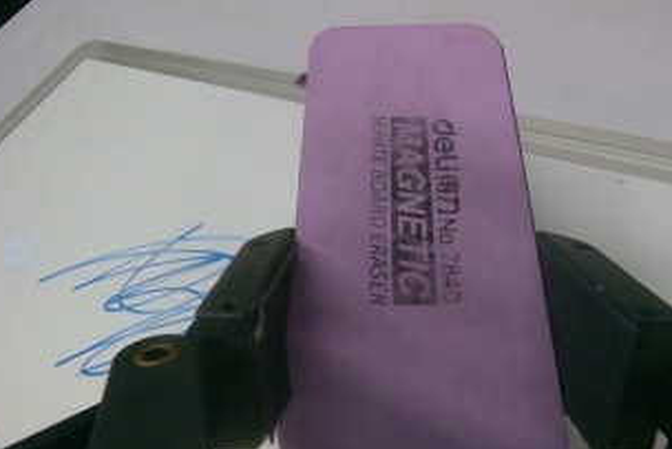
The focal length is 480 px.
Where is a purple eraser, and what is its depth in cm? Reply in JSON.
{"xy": [423, 412], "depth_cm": 8.1}
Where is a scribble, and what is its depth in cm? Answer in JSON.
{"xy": [162, 273], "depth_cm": 21.6}
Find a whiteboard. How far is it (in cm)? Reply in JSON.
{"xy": [78, 235], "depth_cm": 24.6}
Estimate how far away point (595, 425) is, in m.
0.076
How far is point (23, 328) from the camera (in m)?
0.223
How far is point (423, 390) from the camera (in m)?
0.083
